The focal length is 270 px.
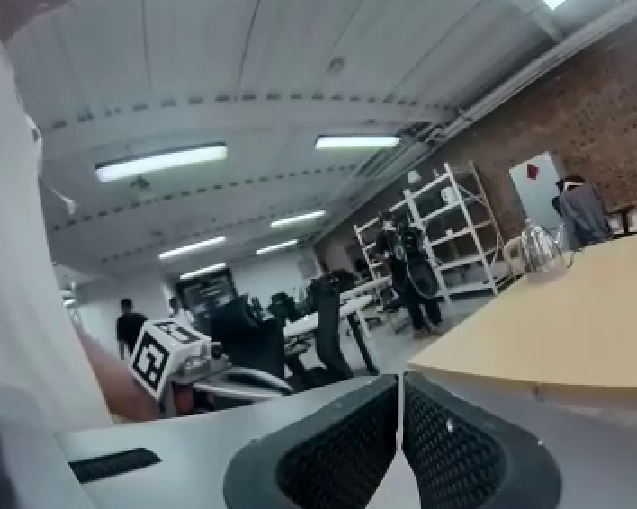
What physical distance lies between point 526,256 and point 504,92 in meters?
2.915

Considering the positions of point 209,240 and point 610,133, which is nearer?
point 610,133

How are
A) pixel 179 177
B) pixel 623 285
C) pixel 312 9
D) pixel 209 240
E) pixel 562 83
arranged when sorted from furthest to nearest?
pixel 209 240 > pixel 179 177 > pixel 562 83 > pixel 312 9 > pixel 623 285

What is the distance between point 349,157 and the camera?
13.773 ft

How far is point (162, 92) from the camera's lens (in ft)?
6.438

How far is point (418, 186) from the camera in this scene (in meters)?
4.234

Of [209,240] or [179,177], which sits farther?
[209,240]

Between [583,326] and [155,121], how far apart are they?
9.759 feet

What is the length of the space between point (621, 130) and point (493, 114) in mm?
1669

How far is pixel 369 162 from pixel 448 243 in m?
1.958

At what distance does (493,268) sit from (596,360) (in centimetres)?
384.7

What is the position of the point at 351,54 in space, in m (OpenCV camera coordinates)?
(0.199, -1.740, 2.059)

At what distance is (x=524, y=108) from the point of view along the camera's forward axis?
2466 millimetres

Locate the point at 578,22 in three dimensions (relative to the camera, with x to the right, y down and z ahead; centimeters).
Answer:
(254.1, -255.9, 144.9)

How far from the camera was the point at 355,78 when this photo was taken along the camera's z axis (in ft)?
7.839

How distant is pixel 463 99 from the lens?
10.018 feet

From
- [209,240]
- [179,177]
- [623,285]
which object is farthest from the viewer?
[209,240]

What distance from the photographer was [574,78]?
5.842 feet

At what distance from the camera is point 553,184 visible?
78.72 inches

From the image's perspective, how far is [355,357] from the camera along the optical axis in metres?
3.100

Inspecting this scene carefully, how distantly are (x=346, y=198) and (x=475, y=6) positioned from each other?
12.696 feet

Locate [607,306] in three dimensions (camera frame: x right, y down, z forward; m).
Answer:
(0.597, 0.121, 0.365)

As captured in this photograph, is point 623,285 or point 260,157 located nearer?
point 623,285
